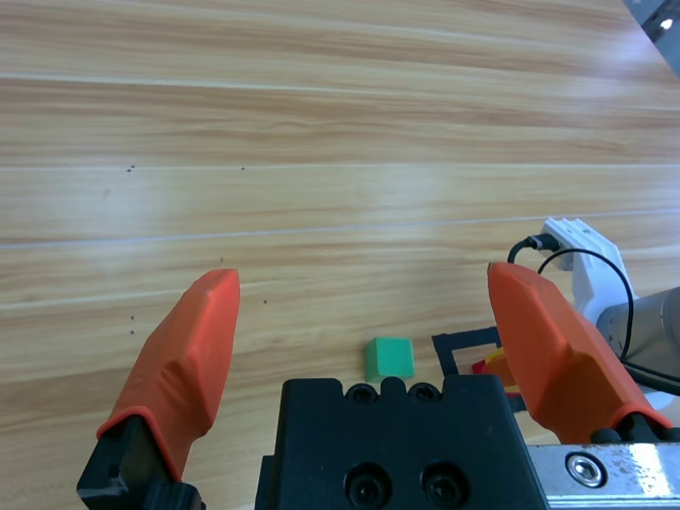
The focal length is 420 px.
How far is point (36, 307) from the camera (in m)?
0.41
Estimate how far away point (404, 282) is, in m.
0.52
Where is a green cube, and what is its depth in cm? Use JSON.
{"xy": [388, 355], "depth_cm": 43.0}
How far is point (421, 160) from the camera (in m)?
0.62
